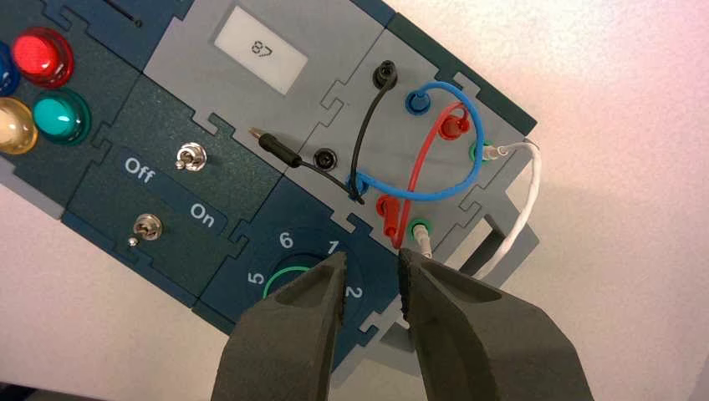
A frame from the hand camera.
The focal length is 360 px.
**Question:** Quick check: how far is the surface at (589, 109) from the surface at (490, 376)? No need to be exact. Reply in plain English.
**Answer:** It comes to 11 inches.

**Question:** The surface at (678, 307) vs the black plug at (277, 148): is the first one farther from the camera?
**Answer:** Yes.

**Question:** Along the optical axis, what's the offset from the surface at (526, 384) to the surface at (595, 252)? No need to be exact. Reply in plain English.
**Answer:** Roughly 9 inches.

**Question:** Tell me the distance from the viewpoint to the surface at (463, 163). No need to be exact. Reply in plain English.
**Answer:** Somewhere near 8 inches.

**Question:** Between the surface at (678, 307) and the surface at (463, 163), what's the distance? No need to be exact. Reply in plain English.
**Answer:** Approximately 11 inches.

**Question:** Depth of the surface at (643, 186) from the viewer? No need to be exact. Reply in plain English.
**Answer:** Around 11 inches.

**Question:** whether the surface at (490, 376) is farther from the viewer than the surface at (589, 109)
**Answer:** No.

